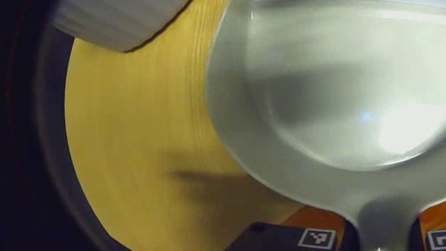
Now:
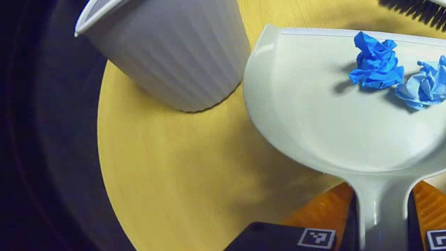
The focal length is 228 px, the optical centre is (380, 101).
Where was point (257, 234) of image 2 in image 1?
on the gripper
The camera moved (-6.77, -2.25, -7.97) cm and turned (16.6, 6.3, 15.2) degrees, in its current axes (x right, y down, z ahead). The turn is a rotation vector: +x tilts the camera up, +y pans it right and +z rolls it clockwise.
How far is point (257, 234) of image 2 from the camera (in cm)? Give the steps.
Match in image 1: it moves with the camera, so can't triangulate
Depth by eye ≈ 6.6 cm
